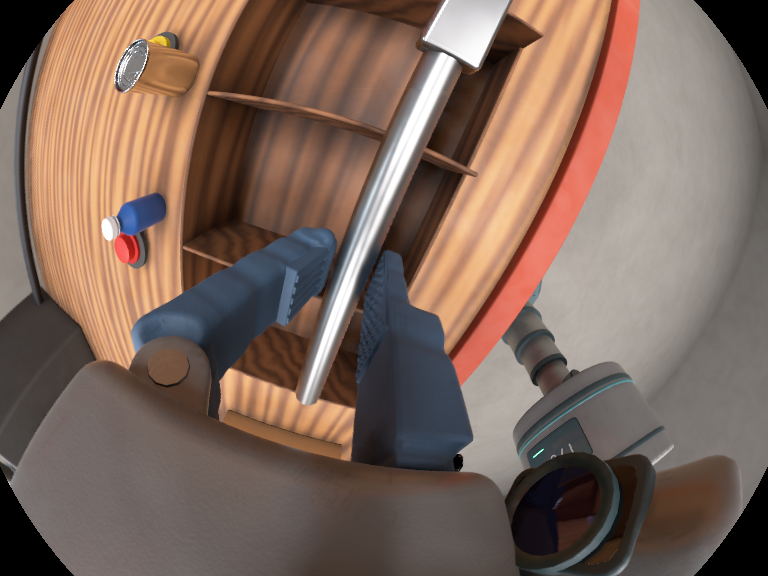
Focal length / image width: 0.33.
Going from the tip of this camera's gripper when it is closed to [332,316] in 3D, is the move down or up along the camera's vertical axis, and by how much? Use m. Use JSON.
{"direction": "down", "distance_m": 0.024}

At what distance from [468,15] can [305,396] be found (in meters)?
0.249

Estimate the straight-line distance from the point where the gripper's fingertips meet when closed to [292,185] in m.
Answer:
0.123

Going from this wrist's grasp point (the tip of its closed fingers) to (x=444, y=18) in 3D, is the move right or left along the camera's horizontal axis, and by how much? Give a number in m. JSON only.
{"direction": "right", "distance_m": 0.032}

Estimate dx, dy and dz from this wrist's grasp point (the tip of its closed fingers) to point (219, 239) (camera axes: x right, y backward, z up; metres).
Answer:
(-0.125, -0.028, 0.030)

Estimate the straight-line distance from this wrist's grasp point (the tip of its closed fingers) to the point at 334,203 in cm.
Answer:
9.9

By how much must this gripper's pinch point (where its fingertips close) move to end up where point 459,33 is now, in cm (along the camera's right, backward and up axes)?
(3.8, 7.8, 10.0)

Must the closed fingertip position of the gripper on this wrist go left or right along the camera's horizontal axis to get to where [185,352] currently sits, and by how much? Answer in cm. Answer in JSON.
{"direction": "left", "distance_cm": 3.8}

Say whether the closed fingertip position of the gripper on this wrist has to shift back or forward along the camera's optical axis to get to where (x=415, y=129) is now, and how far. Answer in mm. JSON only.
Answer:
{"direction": "back", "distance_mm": 52}

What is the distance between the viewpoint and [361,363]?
9.2 centimetres

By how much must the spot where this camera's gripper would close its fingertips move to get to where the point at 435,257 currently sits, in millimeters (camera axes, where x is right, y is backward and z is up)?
(55, -94, 20)

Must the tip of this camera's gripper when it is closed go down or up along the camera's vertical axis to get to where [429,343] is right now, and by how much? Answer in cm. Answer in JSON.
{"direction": "down", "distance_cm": 2.6}

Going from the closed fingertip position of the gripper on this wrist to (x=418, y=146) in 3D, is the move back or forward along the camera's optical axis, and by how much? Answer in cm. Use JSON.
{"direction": "back", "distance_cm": 4.7}

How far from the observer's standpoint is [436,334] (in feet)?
0.268

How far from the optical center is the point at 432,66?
0.078 metres

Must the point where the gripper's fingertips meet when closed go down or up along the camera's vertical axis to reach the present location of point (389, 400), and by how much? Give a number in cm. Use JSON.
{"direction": "down", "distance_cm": 3.5}

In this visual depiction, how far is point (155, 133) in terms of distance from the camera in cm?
16.0

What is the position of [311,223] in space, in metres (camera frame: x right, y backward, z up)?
(-0.065, -0.218, 0.058)
